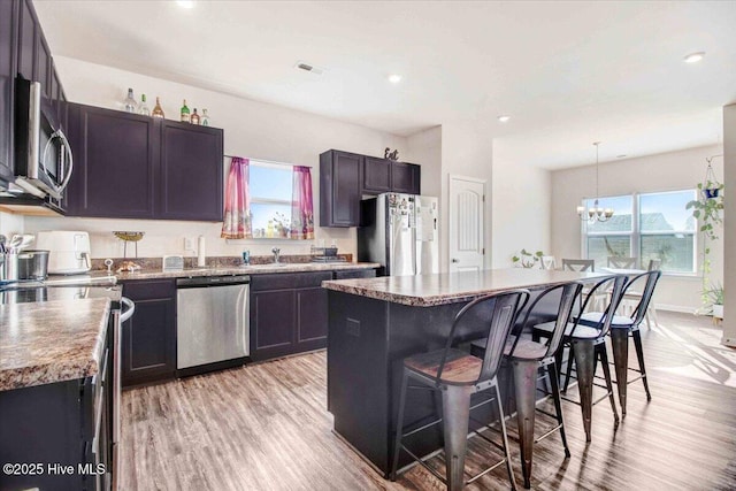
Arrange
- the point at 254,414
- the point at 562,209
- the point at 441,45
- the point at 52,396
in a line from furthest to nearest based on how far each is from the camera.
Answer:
the point at 562,209 → the point at 441,45 → the point at 254,414 → the point at 52,396

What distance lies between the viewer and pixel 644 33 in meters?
2.77

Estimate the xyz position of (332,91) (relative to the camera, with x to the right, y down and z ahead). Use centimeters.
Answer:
(-38, -169, 384)

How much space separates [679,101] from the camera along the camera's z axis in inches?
160

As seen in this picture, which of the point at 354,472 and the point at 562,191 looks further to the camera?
the point at 562,191

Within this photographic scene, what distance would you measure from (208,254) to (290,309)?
1084 millimetres

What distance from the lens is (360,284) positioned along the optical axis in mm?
2029

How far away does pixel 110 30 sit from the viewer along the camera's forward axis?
2750 millimetres

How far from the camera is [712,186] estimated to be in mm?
5430

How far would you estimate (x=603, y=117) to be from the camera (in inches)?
181

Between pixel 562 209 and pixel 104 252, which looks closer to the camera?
pixel 104 252

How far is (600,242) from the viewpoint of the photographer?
7.11m

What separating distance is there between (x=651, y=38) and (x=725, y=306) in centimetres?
334

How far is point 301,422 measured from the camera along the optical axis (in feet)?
7.71

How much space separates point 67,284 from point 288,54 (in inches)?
96.6

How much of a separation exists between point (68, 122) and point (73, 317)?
2575mm

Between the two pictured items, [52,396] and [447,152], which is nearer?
[52,396]

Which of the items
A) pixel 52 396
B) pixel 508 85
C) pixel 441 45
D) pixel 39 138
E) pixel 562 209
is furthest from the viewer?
pixel 562 209

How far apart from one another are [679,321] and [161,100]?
759cm

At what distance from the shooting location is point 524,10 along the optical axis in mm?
2518

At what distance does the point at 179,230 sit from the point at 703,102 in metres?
6.06

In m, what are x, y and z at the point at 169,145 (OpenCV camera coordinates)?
(-1.86, -0.94, 3.29)

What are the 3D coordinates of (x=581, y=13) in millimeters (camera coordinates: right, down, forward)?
(1540, -1677, 2531)
